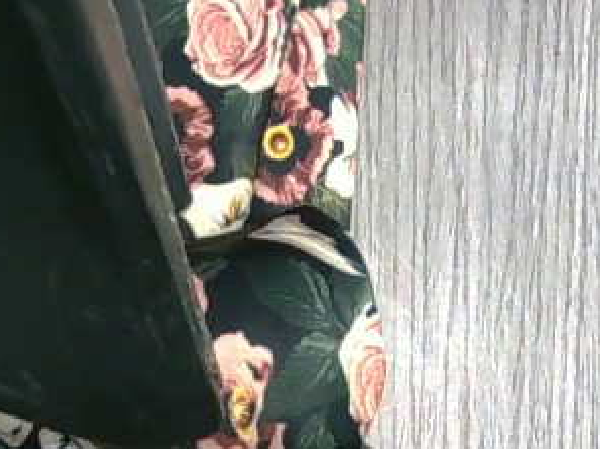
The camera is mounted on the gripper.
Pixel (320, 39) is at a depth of 0.14 m.
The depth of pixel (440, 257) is 0.16 m.
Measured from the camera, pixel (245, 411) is 0.10 m away.
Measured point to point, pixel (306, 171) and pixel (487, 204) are 0.05 m apart.
